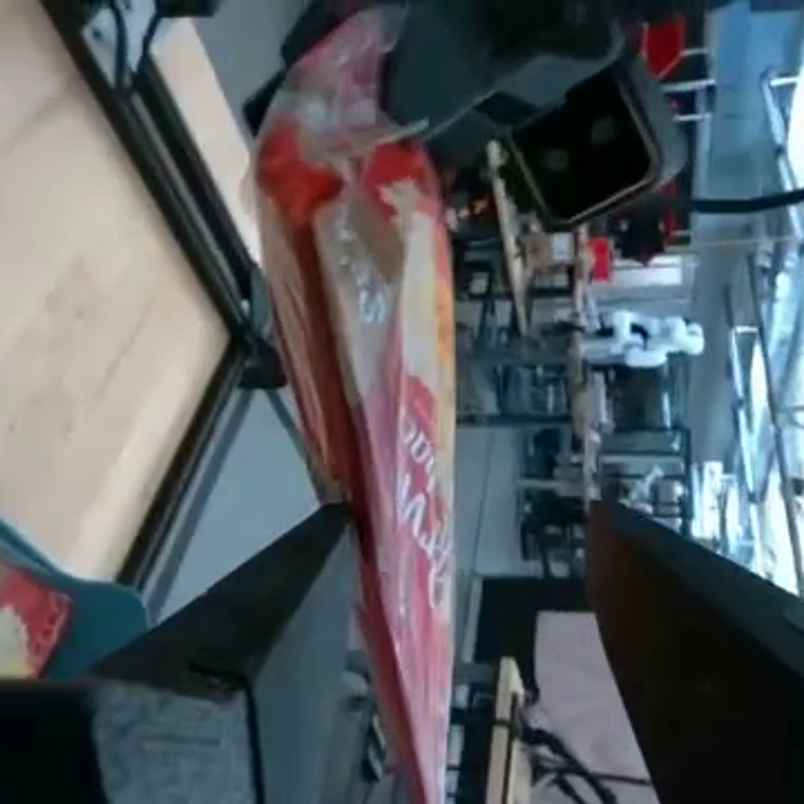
- How far should the hand move laterally to line up with the basket near (99, 619)? Answer in cm. Spell it out.
- Twenty centimetres left.
- How far should the fingers shift up or down, in the wrist frame, to be in line with the basket near (99, 619)? Answer in cm. Spell it out.
- Twenty-three centimetres down.
